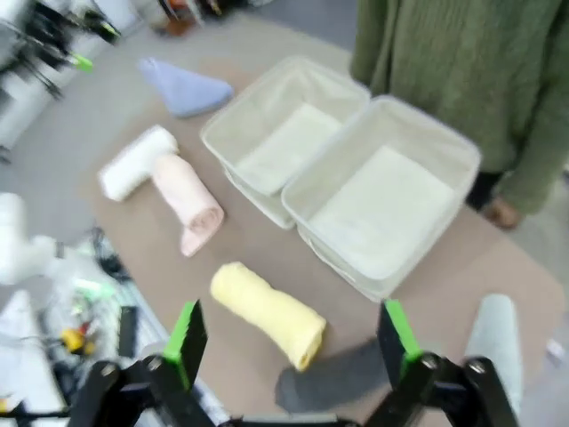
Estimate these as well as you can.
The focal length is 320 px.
whether the spot at (29, 128) is farther from the viewer than the spot at (499, 330)
Answer: Yes
Work out how far the spot at (150, 51) is from the camera's viewpoint.
Answer: 2679 mm
Are the camera and the spot at (233, 192) separated by more than 900 mm?
Answer: No
